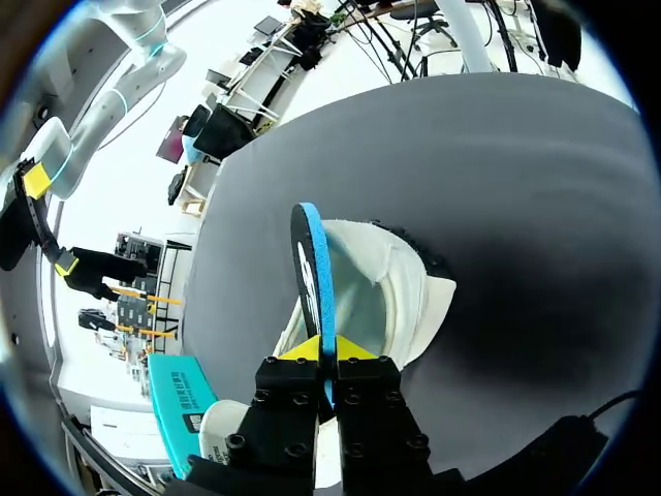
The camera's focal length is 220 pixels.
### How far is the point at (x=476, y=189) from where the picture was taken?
about 0.159 m

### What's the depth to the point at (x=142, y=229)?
about 1.995 m

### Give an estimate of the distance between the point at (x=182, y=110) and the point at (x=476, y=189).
about 3.397 m

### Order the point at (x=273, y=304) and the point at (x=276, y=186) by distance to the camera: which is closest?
the point at (x=273, y=304)

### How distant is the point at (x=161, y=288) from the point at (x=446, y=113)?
about 3.325 m

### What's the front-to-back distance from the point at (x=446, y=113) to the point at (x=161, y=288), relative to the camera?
about 2.153 m

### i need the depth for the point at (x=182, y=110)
about 1.989 m

